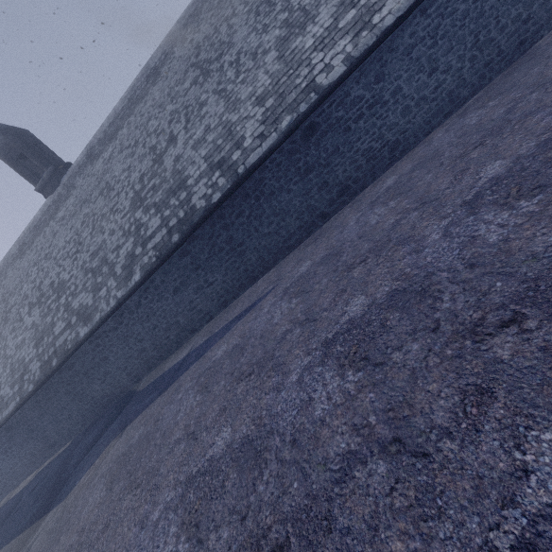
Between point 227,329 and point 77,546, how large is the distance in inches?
224

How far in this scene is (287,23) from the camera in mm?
9362

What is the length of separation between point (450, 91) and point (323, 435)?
9291mm

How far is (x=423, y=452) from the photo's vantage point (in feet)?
9.03

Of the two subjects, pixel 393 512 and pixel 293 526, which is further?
pixel 293 526

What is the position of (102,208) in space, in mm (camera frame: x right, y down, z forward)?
(-7581, -2956, 13527)

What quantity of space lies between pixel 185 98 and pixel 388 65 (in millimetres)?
7469

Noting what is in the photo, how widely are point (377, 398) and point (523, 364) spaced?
1.51 meters

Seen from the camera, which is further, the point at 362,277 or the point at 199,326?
the point at 199,326

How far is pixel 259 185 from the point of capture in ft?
30.9

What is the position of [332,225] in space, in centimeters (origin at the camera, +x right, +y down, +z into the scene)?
(173, -155, 921)

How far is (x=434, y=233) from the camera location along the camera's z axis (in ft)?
16.5

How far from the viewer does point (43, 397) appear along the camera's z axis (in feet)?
45.1

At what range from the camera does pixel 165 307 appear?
11.5 m

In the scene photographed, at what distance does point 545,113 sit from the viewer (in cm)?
510

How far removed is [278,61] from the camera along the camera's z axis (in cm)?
926

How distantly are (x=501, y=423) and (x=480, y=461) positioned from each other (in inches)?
14.1

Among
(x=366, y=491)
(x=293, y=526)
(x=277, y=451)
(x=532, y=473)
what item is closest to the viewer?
(x=532, y=473)

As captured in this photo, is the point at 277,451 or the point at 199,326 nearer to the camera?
the point at 277,451

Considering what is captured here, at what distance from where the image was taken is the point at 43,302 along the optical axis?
47.3 ft

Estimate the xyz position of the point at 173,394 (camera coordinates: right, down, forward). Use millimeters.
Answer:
(-2965, 3444, 8882)

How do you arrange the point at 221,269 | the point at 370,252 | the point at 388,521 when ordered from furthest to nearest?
the point at 221,269 > the point at 370,252 > the point at 388,521

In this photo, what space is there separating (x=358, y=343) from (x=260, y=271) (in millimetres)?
6573
